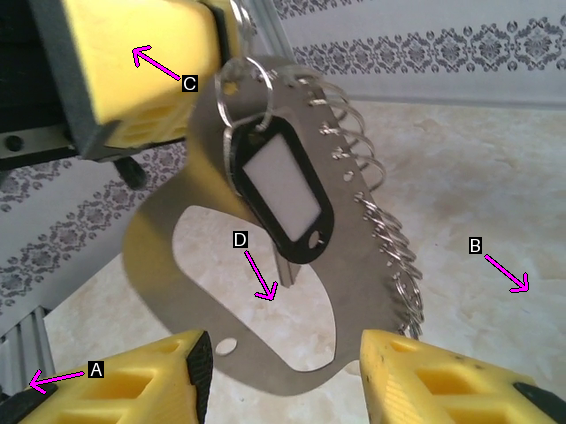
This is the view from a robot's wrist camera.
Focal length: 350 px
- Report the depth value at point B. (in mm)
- Point B has a depth from the camera of 316 mm.
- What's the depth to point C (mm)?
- Point C sits 85 mm from the camera.
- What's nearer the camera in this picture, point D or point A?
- Looking at point D and point A, the camera sits closer to point D.
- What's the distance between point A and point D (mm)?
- A straight line from point A to point D would be 390 mm long.
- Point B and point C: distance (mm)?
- The actual distance between point B and point C is close to 364 mm.
